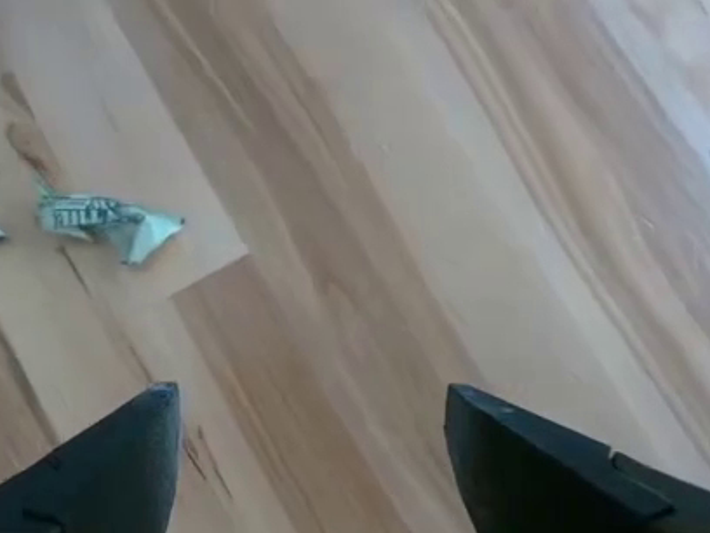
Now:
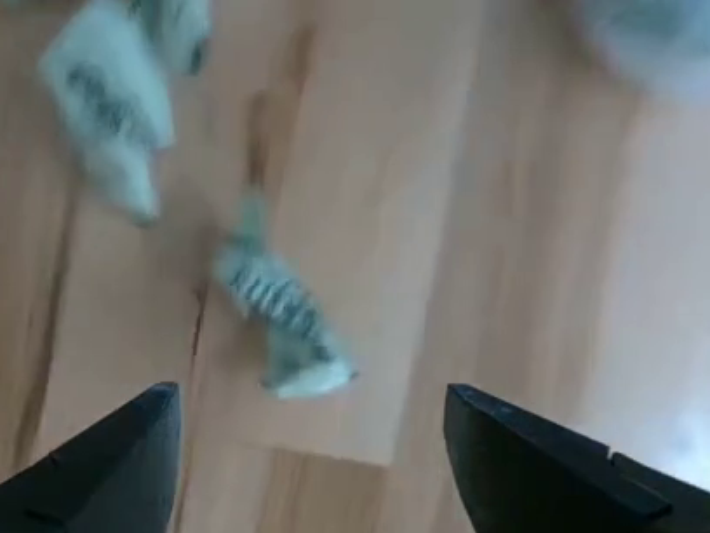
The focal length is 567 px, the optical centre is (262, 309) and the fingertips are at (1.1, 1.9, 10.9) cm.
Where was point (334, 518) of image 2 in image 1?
[241, 306]
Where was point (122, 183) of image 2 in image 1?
out of view
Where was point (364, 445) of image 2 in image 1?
[222, 253]
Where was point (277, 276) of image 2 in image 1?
[80, 201]
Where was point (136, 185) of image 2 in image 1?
out of view
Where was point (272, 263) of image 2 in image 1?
[71, 197]
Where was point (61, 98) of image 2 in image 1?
out of view
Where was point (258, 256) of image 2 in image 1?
[59, 200]
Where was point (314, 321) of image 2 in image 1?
[120, 207]
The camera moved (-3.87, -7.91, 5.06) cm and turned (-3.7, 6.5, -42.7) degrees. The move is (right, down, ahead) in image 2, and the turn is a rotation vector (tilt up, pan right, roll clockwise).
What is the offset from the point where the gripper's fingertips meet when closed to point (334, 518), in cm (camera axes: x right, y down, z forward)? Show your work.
Match in image 1: (241, 306)
Lens distortion: small
With the camera's turn undone = (241, 306) rotated by (3.7, -6.5, 42.7) degrees = (203, 236)
Disparity in y = 236 − 518 = -282 px
Pixels from centre = 236 − 309 = -73 px
Depth = (focal length × move down − pixels from centre × move ahead) ÷ disparity = (567 × (-7.91) − (-73) × 5.06) ÷ (-282) = (-4484.97 − (-369.38)) ÷ (-282) = -4115.59 ÷ (-282) = 14.6 cm
Right of the camera = (x − centre x) × depth ÷ focal length = (334 − 262) × 14.6 ÷ 567 = 1.9 cm
Down from the camera = (y − centre y) × depth ÷ focal length = (518 − 309) × 14.6 ÷ 567 = 5.4 cm
Offset = (right, down, depth) − fingertips = (1.9, 5.4, 14.6) − (1.1, 1.9, 10.9) = (0.8, 3.5, 3.7) cm
If I closed now, would that point be between the fingertips? no
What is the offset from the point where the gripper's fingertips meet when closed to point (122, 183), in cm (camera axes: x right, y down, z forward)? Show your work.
Match in image 1: out of view, so can't triangulate
Estimated depth ≈ 12.6 cm
Right of the camera = (x − centre x) × depth ÷ focal length = (122 − 262) × 12.6 ÷ 567 = -3.1 cm
Down from the camera = (y − centre y) × depth ÷ focal length = (183 − 309) × 12.6 ÷ 567 = -2.8 cm
Offset = (right, down, depth) − fingertips = (-3.1, -2.8, 12.6) − (1.1, 1.9, 10.9) = (-4.2, -4.7, 1.7) cm
If I closed now, would that point be between the fingertips? no
